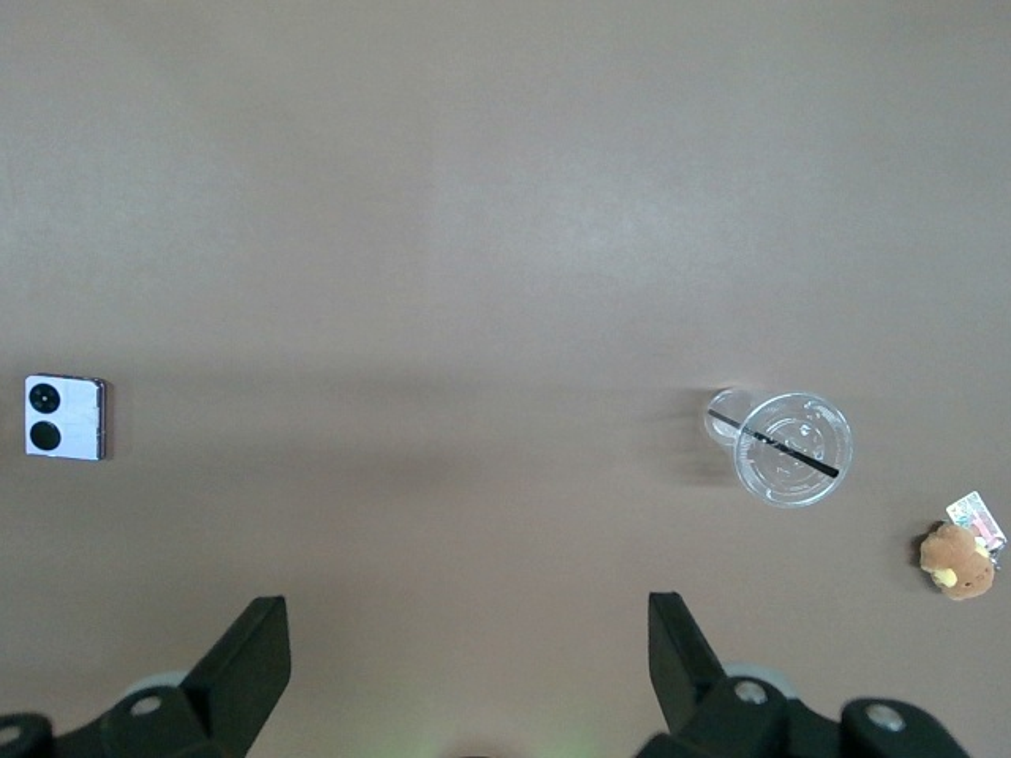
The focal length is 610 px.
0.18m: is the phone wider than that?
nope

